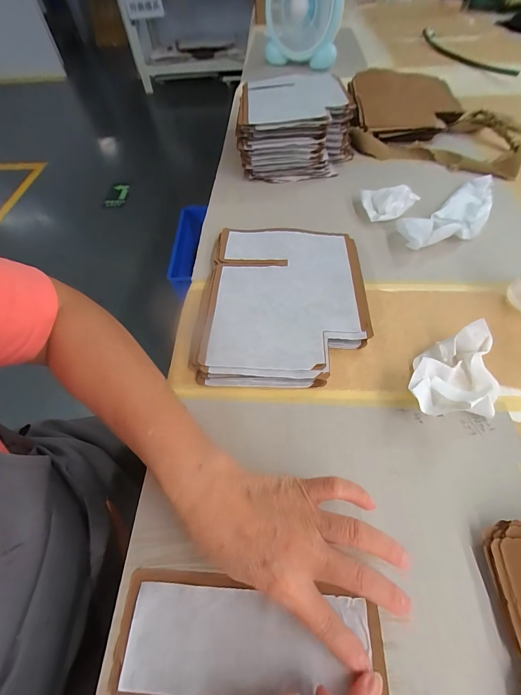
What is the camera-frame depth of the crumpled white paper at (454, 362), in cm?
31.9
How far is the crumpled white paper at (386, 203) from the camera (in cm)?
50.5
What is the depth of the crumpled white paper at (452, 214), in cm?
48.9
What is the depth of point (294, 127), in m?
0.580
